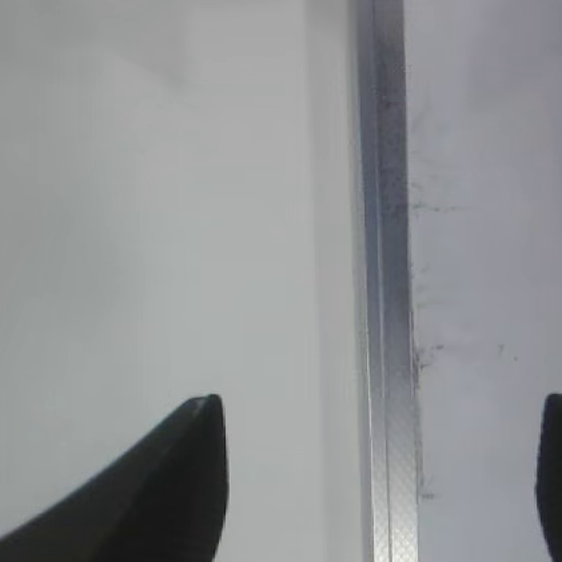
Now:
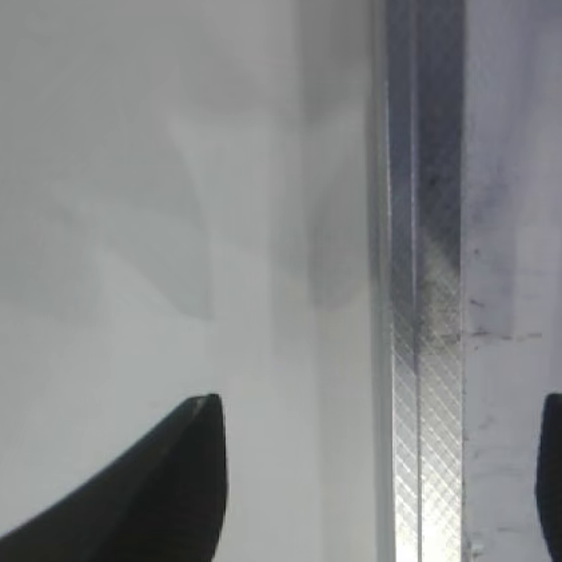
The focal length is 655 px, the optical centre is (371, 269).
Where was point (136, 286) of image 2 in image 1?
[200, 179]
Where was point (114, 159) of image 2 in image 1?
[190, 97]
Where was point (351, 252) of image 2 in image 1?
[336, 160]
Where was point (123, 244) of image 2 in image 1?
[193, 151]
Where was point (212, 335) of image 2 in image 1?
[247, 214]
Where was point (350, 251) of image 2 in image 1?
[336, 159]
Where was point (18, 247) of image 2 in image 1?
[128, 151]
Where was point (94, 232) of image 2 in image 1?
[175, 143]
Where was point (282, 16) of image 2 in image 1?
[294, 12]
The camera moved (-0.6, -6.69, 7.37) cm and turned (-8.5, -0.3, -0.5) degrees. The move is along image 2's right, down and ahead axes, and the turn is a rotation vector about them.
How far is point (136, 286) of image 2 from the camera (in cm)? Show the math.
Match in image 1: (200, 179)
Lens distortion: small
With the camera's turn undone = (200, 179) rotated by (8.5, 0.3, 0.5) degrees = (199, 76)
Parallax in y = 76 - 286 = -210 px
Pixels from centre = 76 - 269 = -193 px
Depth = (focal length * move down - pixels from centre * move ahead) / parallax = (655 * (-6.69) - (-193) * 7.37) / (-210) = (-4381.95 - (-1422.41)) / (-210) = -2959.54 / (-210) = 14.1 cm
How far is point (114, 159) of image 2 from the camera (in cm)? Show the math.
Match in image 1: (190, 97)
Lens distortion: small
With the camera's turn undone = (190, 97) rotated by (8.5, 0.3, 0.5) degrees = (186, -13)
Parallax in y = -13 - 159 = -172 px
Pixels from centre = -13 - 269 = -282 px
Depth = (focal length * move down - pixels from centre * move ahead) / parallax = (655 * (-6.69) - (-282) * 7.37) / (-172) = (-4381.95 - (-2078.34)) / (-172) = -2303.61 / (-172) = 13.4 cm
